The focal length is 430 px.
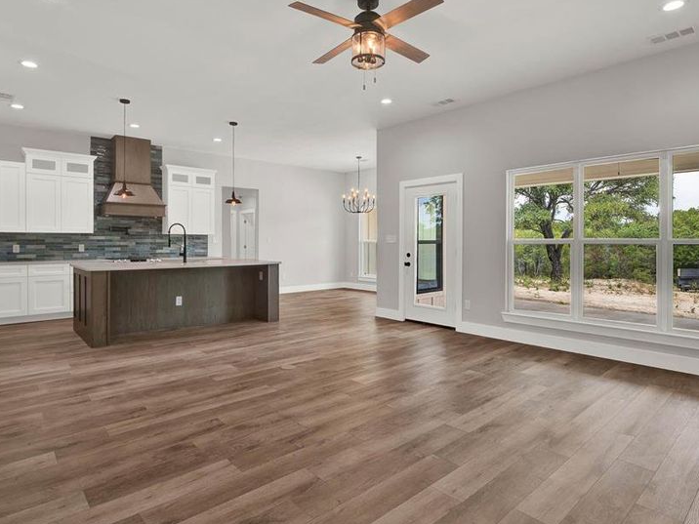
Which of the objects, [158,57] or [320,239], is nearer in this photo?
[158,57]

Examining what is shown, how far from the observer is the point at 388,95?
5.18 m

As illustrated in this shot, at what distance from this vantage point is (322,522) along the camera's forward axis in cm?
184

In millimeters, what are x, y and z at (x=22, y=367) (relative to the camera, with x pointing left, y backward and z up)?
(3107, -4127, -1000)

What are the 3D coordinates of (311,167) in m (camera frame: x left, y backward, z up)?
(0.91, -10.37, 2.30)

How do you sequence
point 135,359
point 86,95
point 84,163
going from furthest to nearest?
point 84,163
point 86,95
point 135,359

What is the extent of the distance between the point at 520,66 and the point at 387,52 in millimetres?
1420

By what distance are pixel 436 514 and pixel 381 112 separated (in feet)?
16.8

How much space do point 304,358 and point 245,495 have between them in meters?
2.38

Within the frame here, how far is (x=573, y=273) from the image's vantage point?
185 inches

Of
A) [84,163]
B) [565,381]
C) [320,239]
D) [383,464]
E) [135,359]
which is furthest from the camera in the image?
[320,239]

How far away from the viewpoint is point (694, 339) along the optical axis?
152 inches

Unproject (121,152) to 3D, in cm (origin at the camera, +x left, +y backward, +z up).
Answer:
(386, -728, 186)

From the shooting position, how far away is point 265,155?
898cm

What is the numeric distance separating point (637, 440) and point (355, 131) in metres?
5.64

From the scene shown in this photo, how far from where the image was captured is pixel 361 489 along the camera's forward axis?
2.08 m

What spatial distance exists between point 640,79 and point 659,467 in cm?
361

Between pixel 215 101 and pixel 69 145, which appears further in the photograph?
pixel 69 145

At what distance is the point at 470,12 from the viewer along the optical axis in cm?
331

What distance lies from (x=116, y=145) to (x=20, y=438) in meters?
5.83

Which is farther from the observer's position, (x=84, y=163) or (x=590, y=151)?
(x=84, y=163)

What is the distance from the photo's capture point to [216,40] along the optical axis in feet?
12.5

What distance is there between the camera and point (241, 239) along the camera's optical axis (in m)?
10.7
